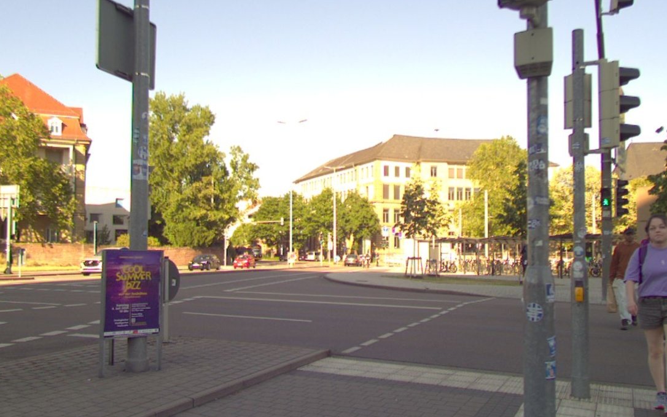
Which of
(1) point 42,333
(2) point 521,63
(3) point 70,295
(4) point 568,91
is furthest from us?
(3) point 70,295

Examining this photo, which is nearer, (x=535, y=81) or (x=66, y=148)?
(x=535, y=81)

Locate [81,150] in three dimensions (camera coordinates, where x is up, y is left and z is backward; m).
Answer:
(7.07, 31.91, -76.17)

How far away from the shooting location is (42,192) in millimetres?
61094

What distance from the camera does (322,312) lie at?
42.6 ft

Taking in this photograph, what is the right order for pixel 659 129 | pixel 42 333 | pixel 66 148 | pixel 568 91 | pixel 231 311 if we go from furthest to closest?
1. pixel 66 148
2. pixel 659 129
3. pixel 231 311
4. pixel 42 333
5. pixel 568 91

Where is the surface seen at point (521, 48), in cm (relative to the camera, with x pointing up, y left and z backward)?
(80, -97, -324)

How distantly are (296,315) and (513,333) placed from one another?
437 cm

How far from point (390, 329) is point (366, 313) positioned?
2.38 meters

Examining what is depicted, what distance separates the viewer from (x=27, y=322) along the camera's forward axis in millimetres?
11307

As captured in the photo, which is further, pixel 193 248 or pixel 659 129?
pixel 193 248

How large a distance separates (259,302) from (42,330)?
19.1 feet

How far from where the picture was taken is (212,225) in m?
75.8

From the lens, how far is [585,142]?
608 cm

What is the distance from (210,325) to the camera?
1092 centimetres

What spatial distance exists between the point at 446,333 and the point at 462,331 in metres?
0.31

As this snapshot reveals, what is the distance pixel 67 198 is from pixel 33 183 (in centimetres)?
379

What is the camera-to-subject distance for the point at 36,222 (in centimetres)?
7334

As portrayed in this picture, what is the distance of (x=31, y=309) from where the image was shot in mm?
13527

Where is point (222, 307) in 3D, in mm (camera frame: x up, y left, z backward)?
(-2202, 2528, -13702)

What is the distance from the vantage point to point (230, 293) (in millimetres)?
18035

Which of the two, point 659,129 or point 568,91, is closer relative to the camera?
point 568,91

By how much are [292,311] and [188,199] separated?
64.6 m
